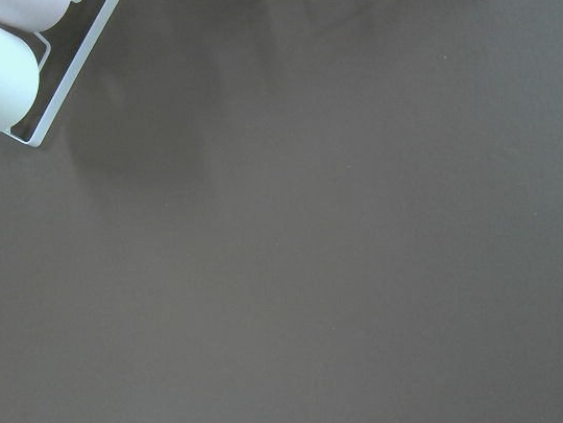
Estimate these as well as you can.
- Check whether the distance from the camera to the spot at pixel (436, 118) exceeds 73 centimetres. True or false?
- false
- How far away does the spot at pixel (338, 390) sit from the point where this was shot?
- 38.6 centimetres
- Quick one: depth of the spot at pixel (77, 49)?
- 41.7 centimetres
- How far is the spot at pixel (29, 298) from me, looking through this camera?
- 41.2 centimetres
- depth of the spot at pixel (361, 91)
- 40.2 centimetres
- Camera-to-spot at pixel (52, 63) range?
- 41.8 centimetres
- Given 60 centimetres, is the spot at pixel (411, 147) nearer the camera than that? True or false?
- true
